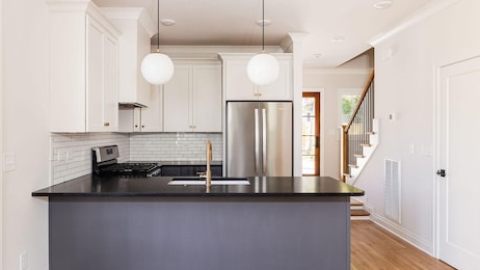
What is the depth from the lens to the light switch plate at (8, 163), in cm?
250.4
